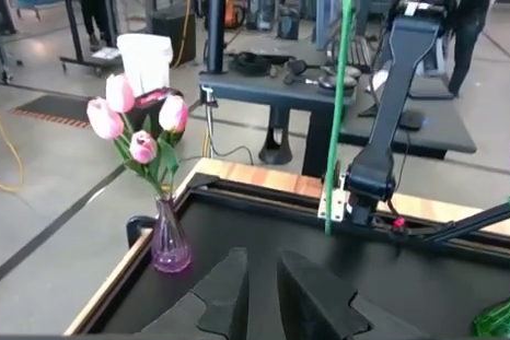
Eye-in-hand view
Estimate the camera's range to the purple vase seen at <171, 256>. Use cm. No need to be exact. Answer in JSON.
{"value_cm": 60}

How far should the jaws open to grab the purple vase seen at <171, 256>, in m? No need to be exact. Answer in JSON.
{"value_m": 0.05}

